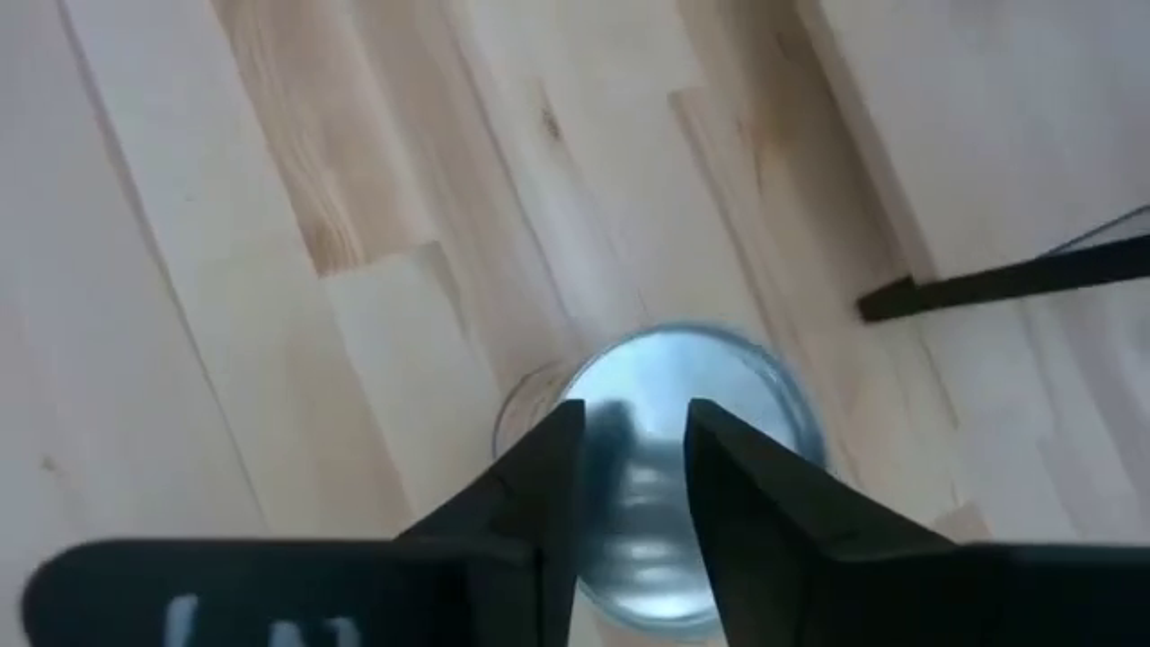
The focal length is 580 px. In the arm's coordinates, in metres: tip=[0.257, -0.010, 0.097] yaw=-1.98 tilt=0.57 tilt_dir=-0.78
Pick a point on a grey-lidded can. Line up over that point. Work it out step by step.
Grey-lidded can: at (680, 362)
Where the gripper would land: (620, 426)
Offset right in the image: about 0.014 m
Offset up in the image: about 0.014 m
Image right, in the arm's axes = (cos(yaw), sin(yaw)) = (cos(-1.98), sin(-1.98)) = (-0.398, -0.917)
Image up, in the arm's axes = (-sin(yaw), cos(yaw)) = (0.917, -0.398)
Move = offset right * image right + offset up * image up = 0.014 * (-0.398, -0.917) + 0.014 * (0.917, -0.398) = (0.007, -0.018) m
New position = tip + move = (0.257, -0.010) + (0.007, -0.018) = (0.264, -0.028) m
Length of the move = sqrt(0.007^2 + (-0.018)^2) = 0.019 m
Lined up before moving (within 0.02 m)? 0.019 < 0.02, so yes
